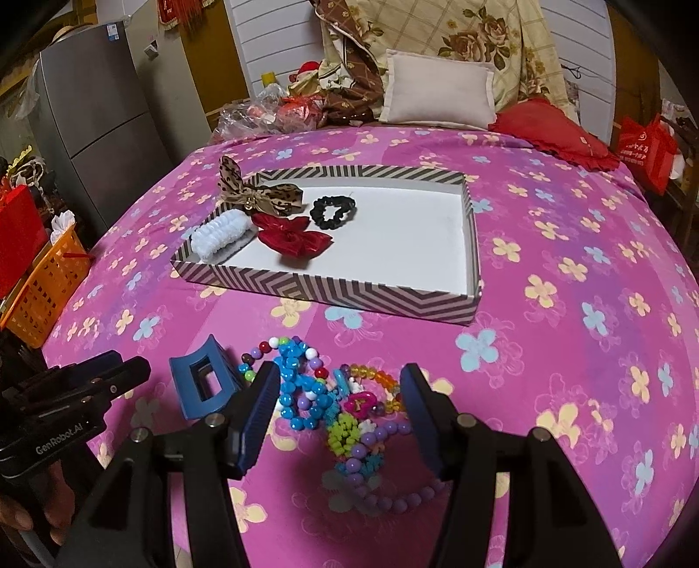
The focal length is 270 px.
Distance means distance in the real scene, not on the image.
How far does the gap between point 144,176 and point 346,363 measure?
151.3 cm

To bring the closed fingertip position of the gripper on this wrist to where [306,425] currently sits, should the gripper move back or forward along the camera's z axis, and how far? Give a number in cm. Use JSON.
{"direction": "forward", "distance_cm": 3.6}

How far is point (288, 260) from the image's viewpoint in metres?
0.29

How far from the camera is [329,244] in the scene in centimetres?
29.5

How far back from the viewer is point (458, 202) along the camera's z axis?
0.32 m

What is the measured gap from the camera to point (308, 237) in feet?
0.95

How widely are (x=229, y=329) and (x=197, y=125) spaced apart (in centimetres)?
164.7

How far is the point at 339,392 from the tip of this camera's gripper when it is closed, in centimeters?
5.8

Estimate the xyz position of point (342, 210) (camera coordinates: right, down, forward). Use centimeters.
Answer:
(0.6, -10.4, 30.3)

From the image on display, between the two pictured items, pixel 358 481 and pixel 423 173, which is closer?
pixel 358 481

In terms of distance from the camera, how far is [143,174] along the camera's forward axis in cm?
104.0

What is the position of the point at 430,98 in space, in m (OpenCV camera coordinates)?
(0.310, -0.664, 0.664)

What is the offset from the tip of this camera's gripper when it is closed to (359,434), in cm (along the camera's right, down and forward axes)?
(1.3, 4.9, 2.4)

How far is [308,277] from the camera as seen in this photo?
21.5 cm

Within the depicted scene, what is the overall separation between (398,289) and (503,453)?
143 mm

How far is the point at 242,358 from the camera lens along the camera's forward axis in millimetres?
209

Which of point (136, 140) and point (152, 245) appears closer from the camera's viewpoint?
point (152, 245)

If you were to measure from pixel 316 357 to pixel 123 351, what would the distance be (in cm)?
25.1

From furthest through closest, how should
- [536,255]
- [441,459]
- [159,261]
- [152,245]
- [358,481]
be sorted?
[152,245], [159,261], [536,255], [358,481], [441,459]

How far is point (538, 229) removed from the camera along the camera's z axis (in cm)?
26.3

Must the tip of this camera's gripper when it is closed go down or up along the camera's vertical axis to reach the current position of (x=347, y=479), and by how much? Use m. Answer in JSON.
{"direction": "down", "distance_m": 0.070}

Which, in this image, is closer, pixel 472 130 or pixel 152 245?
pixel 152 245

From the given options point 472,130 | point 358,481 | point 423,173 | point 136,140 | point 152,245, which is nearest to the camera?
point 358,481

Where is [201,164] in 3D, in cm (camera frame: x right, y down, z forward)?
(-40.1, -39.9, 64.6)

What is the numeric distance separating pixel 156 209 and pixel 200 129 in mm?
1144

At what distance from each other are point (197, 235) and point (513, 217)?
1.325ft

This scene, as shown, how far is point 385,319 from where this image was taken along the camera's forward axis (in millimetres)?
221
